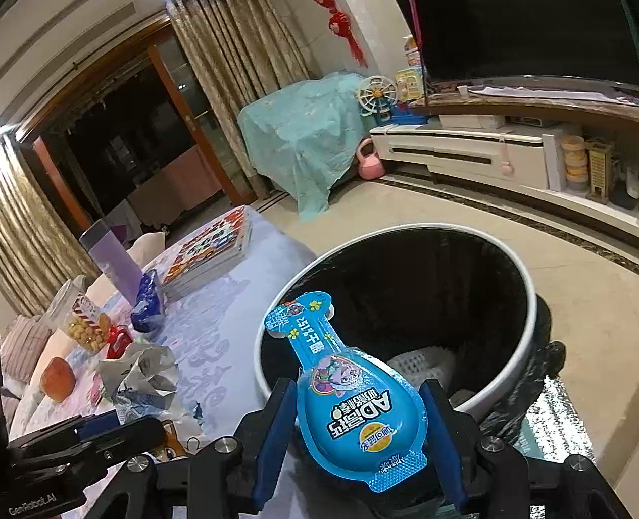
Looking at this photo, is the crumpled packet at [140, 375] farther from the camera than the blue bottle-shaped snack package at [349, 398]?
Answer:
yes
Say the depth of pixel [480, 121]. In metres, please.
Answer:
about 1.047 metres
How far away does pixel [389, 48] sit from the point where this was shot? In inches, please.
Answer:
about 63.3 inches
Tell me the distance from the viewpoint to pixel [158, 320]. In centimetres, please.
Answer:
about 42.4 centimetres
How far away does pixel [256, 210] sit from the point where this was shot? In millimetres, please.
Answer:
about 2546 millimetres
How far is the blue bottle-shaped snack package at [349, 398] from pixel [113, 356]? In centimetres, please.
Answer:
about 41.7 centimetres
